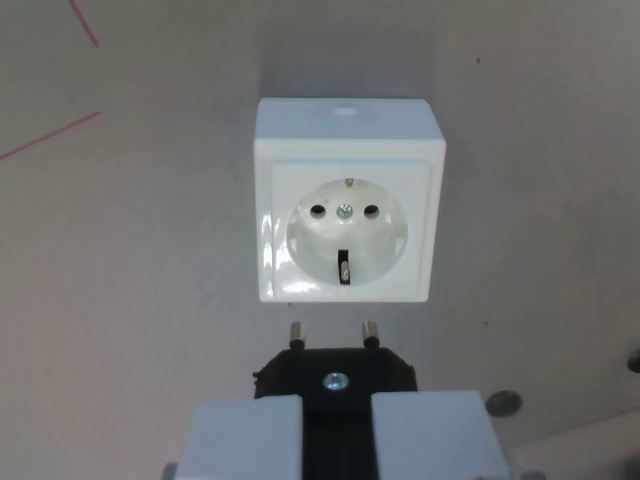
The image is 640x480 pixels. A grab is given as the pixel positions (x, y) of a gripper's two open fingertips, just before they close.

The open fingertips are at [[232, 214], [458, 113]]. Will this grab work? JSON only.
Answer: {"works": true}

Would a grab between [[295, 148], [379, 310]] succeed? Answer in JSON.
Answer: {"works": false, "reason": "finger_hits_object"}

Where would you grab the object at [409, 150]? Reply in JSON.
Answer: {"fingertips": [[232, 192], [451, 196]]}

